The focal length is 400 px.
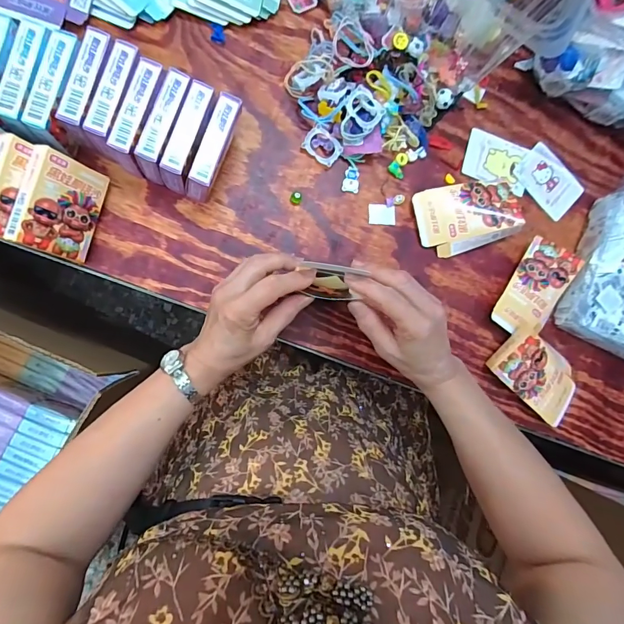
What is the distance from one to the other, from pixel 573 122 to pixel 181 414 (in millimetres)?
614

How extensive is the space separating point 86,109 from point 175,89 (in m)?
0.08

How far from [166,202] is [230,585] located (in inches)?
14.59

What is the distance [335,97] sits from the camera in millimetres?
456

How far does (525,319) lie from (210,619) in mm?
453

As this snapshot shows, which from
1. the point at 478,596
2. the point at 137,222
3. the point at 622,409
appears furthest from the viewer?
the point at 622,409

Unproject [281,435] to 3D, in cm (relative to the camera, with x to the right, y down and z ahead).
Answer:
(-2.8, 11.5, 37.5)

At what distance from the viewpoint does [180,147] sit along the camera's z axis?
0.38 metres

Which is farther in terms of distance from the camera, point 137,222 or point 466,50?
point 466,50

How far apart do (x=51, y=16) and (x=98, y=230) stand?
22.3 cm

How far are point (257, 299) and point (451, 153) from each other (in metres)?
0.33

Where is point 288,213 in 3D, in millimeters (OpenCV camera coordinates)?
(-28, -113, 464)

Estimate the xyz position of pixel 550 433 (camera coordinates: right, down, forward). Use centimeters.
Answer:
(30.0, 15.2, 50.7)

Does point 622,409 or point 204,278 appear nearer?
point 204,278

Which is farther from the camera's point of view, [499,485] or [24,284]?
[24,284]

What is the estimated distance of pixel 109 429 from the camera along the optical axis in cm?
33.4

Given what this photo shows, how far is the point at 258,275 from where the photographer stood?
1.179ft

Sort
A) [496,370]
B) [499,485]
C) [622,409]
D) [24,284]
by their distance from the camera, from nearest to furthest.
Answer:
[499,485], [496,370], [622,409], [24,284]

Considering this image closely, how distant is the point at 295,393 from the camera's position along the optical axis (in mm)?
458

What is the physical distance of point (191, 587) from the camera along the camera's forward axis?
0.657ft

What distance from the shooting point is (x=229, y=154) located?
1.483 ft

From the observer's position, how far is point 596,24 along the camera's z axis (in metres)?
0.46

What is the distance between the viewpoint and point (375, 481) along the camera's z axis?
1.176 ft
